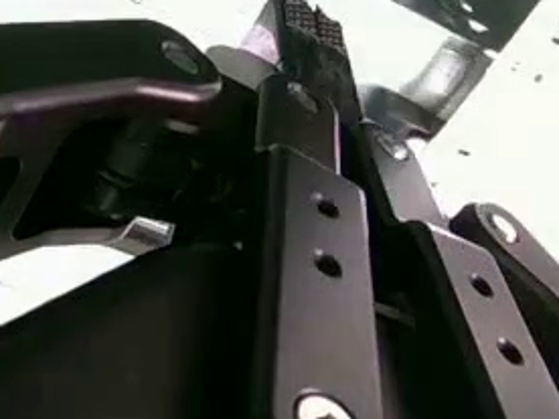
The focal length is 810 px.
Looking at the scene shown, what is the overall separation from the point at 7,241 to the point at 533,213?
395mm

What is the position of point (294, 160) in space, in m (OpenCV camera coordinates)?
(0.002, -0.006, 0.106)

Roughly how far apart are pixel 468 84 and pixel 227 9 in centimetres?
6.5

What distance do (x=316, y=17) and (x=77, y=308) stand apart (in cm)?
10.9

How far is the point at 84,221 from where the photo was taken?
0.114 meters

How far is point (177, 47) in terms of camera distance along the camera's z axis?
119mm

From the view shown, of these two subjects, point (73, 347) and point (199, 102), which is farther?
point (199, 102)

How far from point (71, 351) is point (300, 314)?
22 millimetres

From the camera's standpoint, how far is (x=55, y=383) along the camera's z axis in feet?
0.224

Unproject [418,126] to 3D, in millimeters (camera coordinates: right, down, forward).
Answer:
(37, -22, 218)

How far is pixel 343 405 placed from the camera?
7.3 centimetres

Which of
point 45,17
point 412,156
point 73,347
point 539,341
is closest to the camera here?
point 73,347

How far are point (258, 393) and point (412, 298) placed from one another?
4.3 centimetres

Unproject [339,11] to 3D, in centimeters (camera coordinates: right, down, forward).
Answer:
(1.5, -5.1, 20.8)

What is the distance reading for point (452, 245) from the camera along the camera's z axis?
11.1 centimetres

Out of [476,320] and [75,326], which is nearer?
[75,326]

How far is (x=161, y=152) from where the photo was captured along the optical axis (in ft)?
0.378

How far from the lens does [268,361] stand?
7.3 cm

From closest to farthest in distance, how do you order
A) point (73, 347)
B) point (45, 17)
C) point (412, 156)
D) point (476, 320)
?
point (73, 347) < point (476, 320) < point (412, 156) < point (45, 17)

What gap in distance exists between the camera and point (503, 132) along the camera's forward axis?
0.213m

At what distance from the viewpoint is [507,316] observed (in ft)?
0.335

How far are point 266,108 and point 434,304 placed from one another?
1.56 inches
